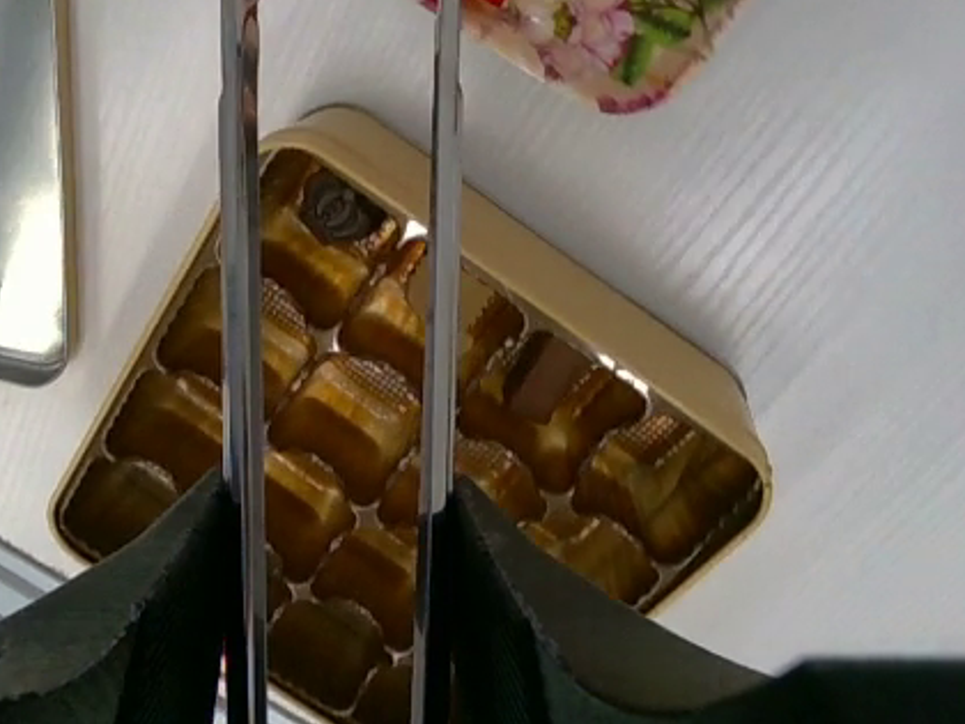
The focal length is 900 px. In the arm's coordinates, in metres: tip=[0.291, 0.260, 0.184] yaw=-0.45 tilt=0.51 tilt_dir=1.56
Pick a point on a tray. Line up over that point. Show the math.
Tray: at (605, 430)
Spot straight below the gripper: (465, 236)
Error right in the image ≈ 0.051 m
Error up in the image ≈ -0.048 m
Image right, in the arm's axes = (cos(yaw), sin(yaw)) = (cos(-0.45), sin(-0.45)) = (0.900, -0.435)
Image up, in the arm's axes = (-sin(yaw), cos(yaw)) = (0.435, 0.900)
Move = error right · image right + error up · image up = 0.051 · (0.900, -0.435) + (-0.048) · (0.435, 0.900) = (0.025, -0.065) m
Target = tip + move = (0.291, 0.260) + (0.025, -0.065) = (0.316, 0.195) m
Length of the move = √(0.025² + (-0.065)²) = 0.070 m
Lined up before the move (within 0.02 m)? 0.070 ≥ 0.02, so no
